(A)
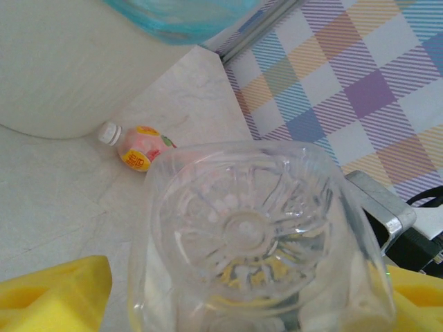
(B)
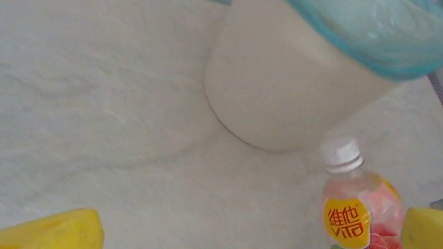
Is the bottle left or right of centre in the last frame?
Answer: Right.
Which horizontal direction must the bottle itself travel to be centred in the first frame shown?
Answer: Right.
